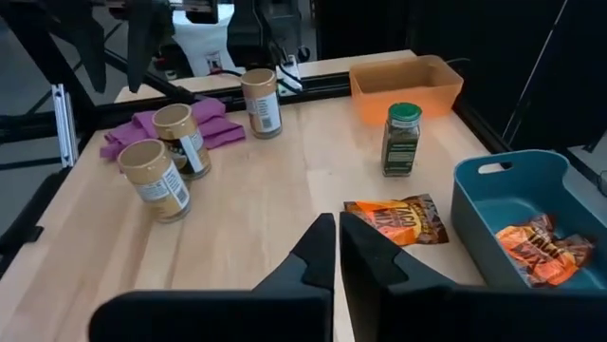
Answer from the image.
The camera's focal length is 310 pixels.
Q1. Moving rightward in the image from the dark-green jar, is the gripper heading away from or toward the packet at <548, 257>?
A) away from
B) toward
A1. B

Q2. Tallying items from right to left across the image, does the packet at <548, 257> get tallied before the dark-green jar?
A) no
B) yes
A2. B

Q3. Moving your eyes downward from the top of the picture, which do you hit first: the dark-green jar or the packet at <548, 257>?
A) the packet
B) the dark-green jar
A3. B

Q4. Suppose a sheet of paper hides the photo's left half. Would most of the blue bin at <500, 198> be hidden?
A) no
B) yes
A4. A

Q5. Which way should the blue bin at <500, 198> slide to get farther from the centre of the photo, left or right?
A) left
B) right
A5. B

